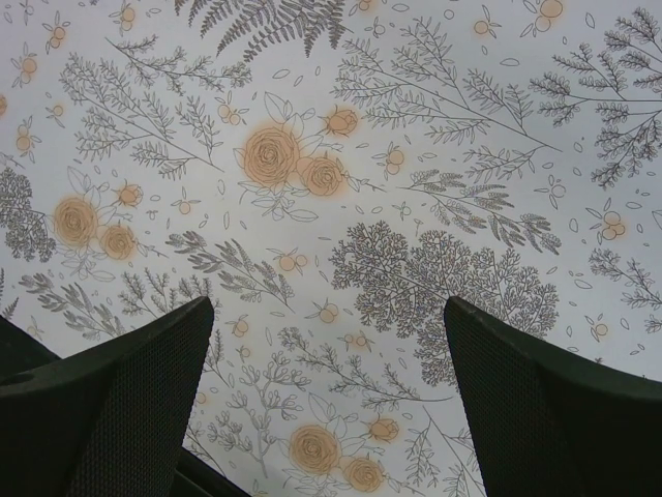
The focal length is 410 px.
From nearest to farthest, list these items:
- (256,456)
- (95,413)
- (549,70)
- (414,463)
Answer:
(95,413) < (549,70) < (414,463) < (256,456)

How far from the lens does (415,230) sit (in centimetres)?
27.8

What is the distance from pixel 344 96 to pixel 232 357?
0.683 ft

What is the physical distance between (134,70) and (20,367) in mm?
268

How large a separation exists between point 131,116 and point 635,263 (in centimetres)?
36.6

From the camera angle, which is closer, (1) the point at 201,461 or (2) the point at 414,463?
(2) the point at 414,463

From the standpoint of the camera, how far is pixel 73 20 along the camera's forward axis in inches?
12.15

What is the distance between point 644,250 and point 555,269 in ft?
0.176

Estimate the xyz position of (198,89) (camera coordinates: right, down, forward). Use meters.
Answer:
(-0.098, -0.120, 0.296)

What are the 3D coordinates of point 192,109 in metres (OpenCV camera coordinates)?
(-0.102, -0.106, 0.298)

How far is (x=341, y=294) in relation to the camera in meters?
0.291

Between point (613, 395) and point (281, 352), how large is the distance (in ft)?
0.849

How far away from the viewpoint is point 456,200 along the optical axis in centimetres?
27.1

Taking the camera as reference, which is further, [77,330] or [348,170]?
[77,330]

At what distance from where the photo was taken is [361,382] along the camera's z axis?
294 millimetres

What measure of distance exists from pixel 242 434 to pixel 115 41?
315 millimetres

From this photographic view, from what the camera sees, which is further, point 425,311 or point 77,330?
point 77,330

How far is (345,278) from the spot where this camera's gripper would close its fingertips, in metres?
0.140

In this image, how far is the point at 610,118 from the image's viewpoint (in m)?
0.251

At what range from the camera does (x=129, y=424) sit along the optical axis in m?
0.089

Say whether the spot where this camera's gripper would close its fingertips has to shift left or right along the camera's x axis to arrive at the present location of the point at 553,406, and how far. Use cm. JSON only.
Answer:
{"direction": "right", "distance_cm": 4.3}

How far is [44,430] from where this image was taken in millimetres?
63

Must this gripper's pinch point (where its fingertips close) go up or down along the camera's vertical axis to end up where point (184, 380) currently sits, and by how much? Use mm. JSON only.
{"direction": "down", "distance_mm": 19}

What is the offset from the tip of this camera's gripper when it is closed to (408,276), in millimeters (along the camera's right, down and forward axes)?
(54, -3, 132)

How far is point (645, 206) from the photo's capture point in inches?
9.89

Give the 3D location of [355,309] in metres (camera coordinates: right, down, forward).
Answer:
(0.017, 0.040, 0.290)

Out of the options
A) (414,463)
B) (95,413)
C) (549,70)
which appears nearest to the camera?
(95,413)
